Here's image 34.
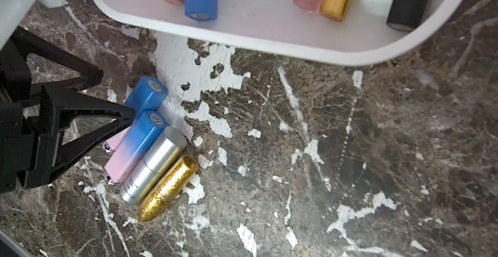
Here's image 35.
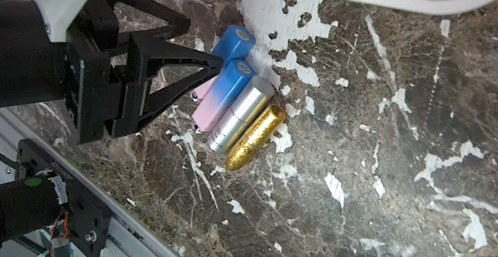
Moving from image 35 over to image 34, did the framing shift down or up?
up
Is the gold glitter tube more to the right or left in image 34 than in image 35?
left
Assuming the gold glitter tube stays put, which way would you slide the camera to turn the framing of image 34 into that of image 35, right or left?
left
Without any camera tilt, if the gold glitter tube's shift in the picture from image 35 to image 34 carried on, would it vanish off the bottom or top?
bottom
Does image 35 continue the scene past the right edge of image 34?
no
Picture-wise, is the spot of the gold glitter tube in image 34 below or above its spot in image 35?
below
